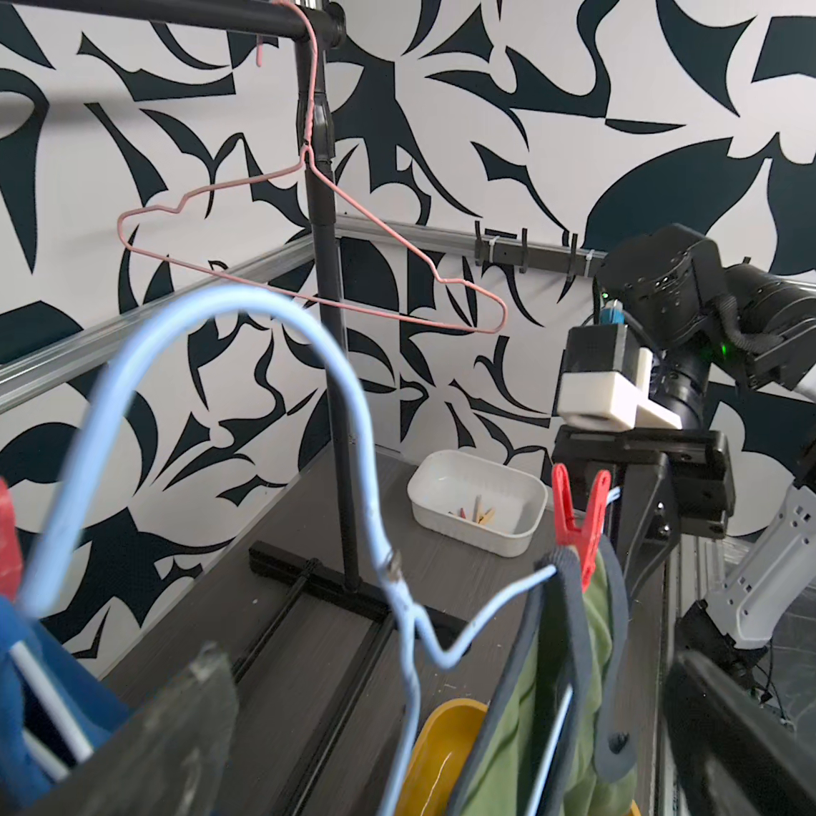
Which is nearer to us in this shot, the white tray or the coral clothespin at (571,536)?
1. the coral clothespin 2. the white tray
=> 1. the coral clothespin
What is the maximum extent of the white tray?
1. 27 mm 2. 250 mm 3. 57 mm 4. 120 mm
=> 2. 250 mm
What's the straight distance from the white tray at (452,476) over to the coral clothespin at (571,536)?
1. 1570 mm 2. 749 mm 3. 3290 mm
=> 2. 749 mm
